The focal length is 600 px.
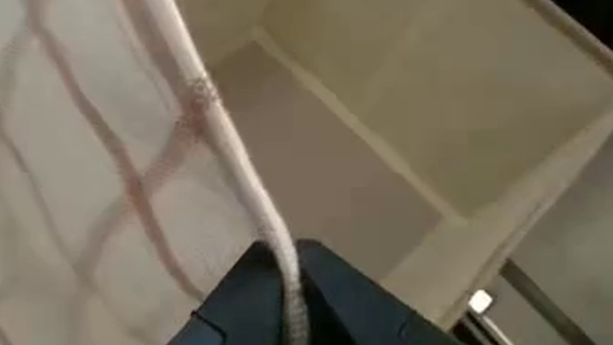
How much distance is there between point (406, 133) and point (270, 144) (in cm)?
12.2

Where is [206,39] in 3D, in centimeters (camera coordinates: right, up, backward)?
(-9.0, 11.9, -52.4)

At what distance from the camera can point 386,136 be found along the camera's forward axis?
562 millimetres

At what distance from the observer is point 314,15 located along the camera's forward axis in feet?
1.78

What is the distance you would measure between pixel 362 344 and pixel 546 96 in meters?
0.41

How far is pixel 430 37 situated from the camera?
1.577 ft

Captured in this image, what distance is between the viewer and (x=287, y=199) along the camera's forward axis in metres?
0.50

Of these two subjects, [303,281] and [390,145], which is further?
[390,145]

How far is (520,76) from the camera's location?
17.65 inches

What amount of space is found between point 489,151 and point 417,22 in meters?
0.12

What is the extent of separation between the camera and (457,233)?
1.712 ft

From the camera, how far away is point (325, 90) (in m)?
0.58

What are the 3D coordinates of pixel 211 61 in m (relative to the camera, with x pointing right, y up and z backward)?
(-0.090, 0.104, -0.550)

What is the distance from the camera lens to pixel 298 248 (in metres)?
0.10

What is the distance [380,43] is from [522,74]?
119mm

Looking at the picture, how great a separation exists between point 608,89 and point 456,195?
164mm

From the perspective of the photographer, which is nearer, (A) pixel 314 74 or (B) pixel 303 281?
(B) pixel 303 281

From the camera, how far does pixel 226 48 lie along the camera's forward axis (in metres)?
0.56

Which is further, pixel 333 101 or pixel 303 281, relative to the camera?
pixel 333 101

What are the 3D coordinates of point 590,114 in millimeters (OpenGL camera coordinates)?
(189, 39, -425)

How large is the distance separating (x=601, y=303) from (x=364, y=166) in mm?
1570
